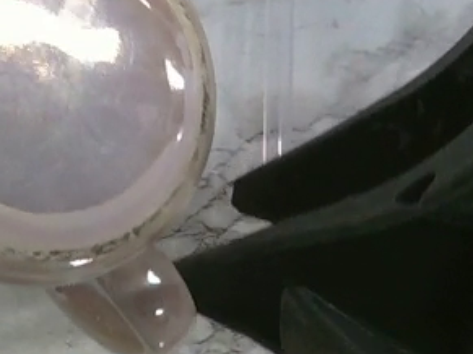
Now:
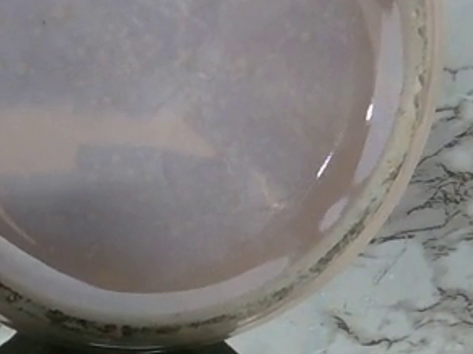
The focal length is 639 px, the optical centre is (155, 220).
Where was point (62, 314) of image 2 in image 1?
moved
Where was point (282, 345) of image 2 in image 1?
out of view
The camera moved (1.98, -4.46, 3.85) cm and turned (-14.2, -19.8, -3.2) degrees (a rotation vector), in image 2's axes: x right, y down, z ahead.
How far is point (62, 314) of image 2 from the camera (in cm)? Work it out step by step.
Same point in image 1: it moved, so can't triangulate
Depth ≈ 9.9 cm
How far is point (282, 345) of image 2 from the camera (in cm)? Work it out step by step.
Same point in image 1: out of view, so can't triangulate
Depth ≈ 23.0 cm
